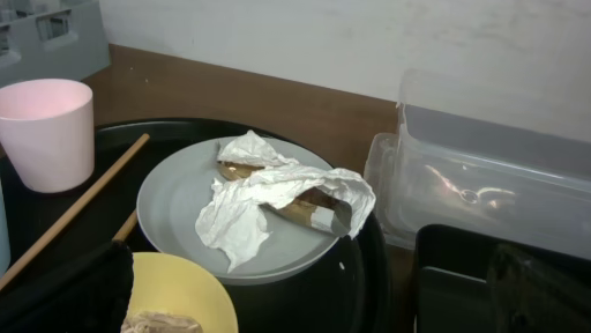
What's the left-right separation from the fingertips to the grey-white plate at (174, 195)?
The arm's lateral step to align the jaws with the grey-white plate at (174, 195) is 12.8 cm to the left.

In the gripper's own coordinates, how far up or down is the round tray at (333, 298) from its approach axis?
The up/down offset of the round tray at (333, 298) from the tool axis, in the tool frame, is 16.3 cm down.

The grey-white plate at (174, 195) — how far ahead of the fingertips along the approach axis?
The remaining forward travel before the fingers are even with the grey-white plate at (174, 195) is 22.0 cm.

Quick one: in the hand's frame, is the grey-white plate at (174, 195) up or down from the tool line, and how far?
In the end effector's frame, the vertical correction needed to align with the grey-white plate at (174, 195) is 13.7 cm down.

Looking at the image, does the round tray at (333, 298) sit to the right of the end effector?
yep

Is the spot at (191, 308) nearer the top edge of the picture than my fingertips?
Nope.

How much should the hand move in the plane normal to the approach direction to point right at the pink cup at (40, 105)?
The in-plane displacement from the gripper axis to the pink cup at (40, 105) amounts to 24.4 cm to the left and 5.4 cm down.

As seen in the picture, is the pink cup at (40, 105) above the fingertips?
Yep.

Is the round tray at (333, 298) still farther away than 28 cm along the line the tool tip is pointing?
nope

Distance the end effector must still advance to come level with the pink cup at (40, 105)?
Moving straight along its axis, the tool tip reaches the level of the pink cup at (40, 105) after 24.0 cm.

